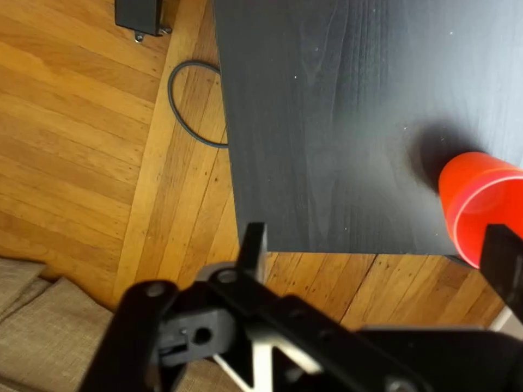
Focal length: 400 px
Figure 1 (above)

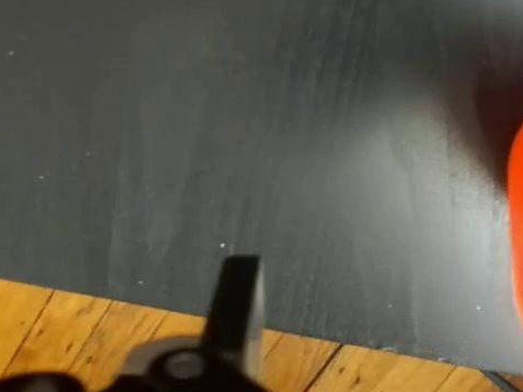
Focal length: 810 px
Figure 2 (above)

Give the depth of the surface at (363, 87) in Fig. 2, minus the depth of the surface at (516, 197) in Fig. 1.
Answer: -6.8cm
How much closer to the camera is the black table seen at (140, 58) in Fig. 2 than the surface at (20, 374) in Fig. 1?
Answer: 59.4cm
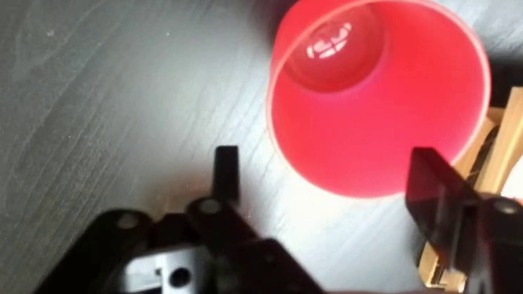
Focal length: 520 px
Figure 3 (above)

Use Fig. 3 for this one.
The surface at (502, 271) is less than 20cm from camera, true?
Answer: yes
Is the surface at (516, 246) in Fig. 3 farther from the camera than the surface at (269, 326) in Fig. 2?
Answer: no
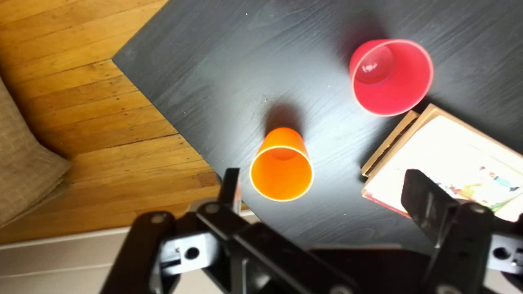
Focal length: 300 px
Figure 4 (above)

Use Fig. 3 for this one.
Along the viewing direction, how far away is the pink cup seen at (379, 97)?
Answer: about 24.8cm
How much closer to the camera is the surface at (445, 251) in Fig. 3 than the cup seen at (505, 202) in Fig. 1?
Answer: 19.6cm
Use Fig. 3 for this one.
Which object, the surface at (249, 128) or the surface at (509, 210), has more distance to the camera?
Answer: the surface at (249, 128)
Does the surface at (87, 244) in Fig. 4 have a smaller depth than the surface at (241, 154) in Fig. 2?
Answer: no
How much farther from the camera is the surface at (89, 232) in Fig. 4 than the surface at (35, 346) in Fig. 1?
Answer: 29.9cm
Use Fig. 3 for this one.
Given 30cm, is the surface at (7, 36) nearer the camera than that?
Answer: yes
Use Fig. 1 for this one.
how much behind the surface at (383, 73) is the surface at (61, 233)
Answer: about 71.9cm
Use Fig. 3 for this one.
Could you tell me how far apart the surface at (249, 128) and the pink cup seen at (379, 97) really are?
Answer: about 6.8cm
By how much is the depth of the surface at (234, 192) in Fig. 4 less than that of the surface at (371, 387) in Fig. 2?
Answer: 69.1cm
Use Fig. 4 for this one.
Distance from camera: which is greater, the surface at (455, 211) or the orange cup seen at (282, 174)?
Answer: the orange cup seen at (282, 174)
